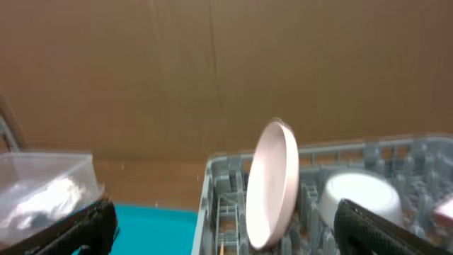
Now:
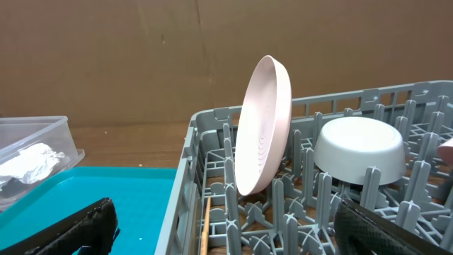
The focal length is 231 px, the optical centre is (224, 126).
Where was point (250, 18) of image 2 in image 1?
[261, 71]
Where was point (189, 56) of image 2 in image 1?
[205, 102]
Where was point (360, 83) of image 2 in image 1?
[363, 132]
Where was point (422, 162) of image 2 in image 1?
[417, 228]
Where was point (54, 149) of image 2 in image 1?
[76, 185]
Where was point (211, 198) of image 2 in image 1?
[224, 246]
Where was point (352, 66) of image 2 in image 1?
[356, 117]
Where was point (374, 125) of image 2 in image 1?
[373, 184]
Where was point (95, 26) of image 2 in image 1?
[122, 73]
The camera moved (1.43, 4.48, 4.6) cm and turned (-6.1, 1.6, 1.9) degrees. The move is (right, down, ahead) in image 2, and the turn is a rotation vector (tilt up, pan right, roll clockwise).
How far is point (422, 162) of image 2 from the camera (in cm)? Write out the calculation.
In image 1: (417, 228)
Lens distortion: small
Without the rotation = (417, 228) rotated by (6.1, -1.6, -1.9) degrees = (402, 192)
Parallax in y = 192 - 162 = 30 px
Pixels from centre = 192 - 126 = 66 px
Depth = (focal length · move down - pixels from centre · move ahead) / parallax = (231 · 4.48 - 66 · 4.6) / 30 = (1034.88 - 303.6) / 30 = 731.28 / 30 = 24.4 cm
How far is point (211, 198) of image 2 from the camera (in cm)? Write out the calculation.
In image 1: (224, 246)
Lens distortion: small
Without the rotation = (224, 246) rotated by (6.1, -1.6, -1.9) degrees = (221, 216)
Parallax in y = 216 - 198 = 18 px
Pixels from centre = 216 - 126 = 90 px
Depth = (focal length · move down - pixels from centre · move ahead) / parallax = (231 · 4.48 - 90 · 4.6) / 18 = (1034.88 - 414) / 18 = 620.88 / 18 = 34.5 cm
